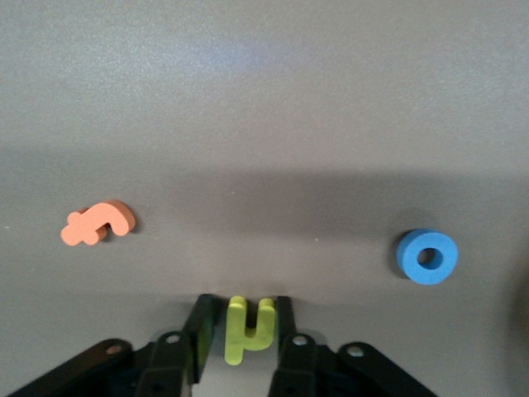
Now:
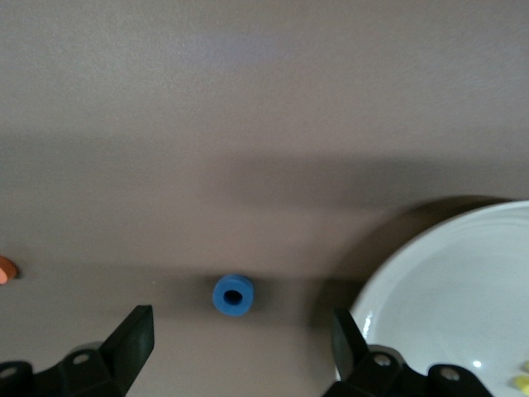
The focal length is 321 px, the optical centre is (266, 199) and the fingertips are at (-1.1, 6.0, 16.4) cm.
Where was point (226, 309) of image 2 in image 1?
[420, 276]
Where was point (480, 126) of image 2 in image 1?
out of view
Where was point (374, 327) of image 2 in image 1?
out of view
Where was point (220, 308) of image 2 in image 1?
[412, 274]
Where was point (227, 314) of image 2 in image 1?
[421, 282]
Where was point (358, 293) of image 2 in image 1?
out of view
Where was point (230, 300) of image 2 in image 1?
[423, 262]
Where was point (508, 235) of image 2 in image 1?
out of view
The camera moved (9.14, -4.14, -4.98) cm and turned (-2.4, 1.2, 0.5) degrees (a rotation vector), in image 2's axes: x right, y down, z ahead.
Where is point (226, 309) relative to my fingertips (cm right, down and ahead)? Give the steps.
In image 1: (420, 276)
Lens distortion: small
Without the rotation = (420, 276) rotated by (2.4, -1.2, -0.5) degrees = (411, 260)
Disparity in x = 411 - 226 = 185 px
Pixels from centre = 411 - 266 = 145 px
Depth = (focal length × move right - pixels from centre × move ahead) / disparity = (321 × 9.14 - 145 × (-4.98)) / 185 = (2933.94 - (-722.1)) / 185 = 3656.04 / 185 = 19.8 cm
Right of the camera = (x - centre x) × depth / focal length = (226 - 266) × 19.8 / 321 = -2.5 cm
Down from the camera = (y - centre y) × depth / focal length = (309 - 199) × 19.8 / 321 = 6.8 cm
Offset = (right, down, depth) - fingertips = (-2.5, 6.8, 19.8) - (-1.1, 6.0, 16.4) = (-1.4, 0.8, 3.4) cm
If I closed now, would that point be between the fingertips? no
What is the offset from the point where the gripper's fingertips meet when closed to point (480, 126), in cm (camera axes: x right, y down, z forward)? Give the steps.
In image 1: out of view, so can't triangulate
Depth by eye ≈ 17.5 cm
Right of the camera ≈ 11.8 cm
Down from the camera ≈ -4.1 cm
Offset = (right, down, depth) - fingertips = (11.8, -4.1, 17.5) - (-1.1, 6.0, 16.4) = (12.9, -10.1, 1.1) cm
If I closed now, would that point be between the fingertips? no
